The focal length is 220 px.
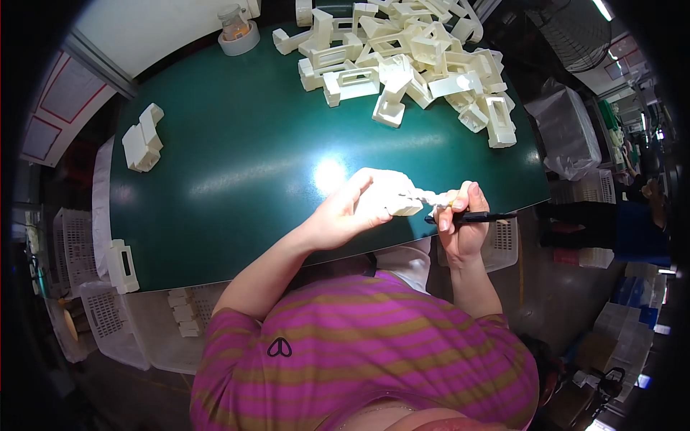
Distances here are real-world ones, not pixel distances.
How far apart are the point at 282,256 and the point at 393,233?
196mm

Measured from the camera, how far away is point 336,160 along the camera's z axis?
0.374 metres

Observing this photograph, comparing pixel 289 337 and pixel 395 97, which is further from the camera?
pixel 395 97

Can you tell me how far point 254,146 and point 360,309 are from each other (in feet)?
1.066

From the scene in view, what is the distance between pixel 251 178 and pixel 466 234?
35.1cm

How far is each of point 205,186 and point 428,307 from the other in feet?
1.410

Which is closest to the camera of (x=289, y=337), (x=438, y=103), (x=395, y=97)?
(x=289, y=337)

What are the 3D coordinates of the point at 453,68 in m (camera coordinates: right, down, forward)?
(0.243, -0.349, 0.373)

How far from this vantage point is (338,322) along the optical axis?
23.5cm

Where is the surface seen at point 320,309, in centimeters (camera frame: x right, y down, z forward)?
(-3.3, 10.8, 25.2)

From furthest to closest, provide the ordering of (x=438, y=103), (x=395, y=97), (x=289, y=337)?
(x=438, y=103) → (x=395, y=97) → (x=289, y=337)

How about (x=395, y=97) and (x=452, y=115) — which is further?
(x=452, y=115)

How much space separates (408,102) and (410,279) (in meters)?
0.392

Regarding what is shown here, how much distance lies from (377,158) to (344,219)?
0.595 feet

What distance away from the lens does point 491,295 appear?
293 mm

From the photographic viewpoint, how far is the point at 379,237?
0.376 metres

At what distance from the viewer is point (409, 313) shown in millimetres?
246

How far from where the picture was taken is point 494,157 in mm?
403

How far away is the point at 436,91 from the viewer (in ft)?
1.175

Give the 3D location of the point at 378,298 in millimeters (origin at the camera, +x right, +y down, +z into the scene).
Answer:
(40, 101, 273)

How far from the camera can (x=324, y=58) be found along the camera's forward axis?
352 mm

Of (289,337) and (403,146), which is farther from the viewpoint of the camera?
(403,146)

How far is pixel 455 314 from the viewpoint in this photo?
0.871 feet
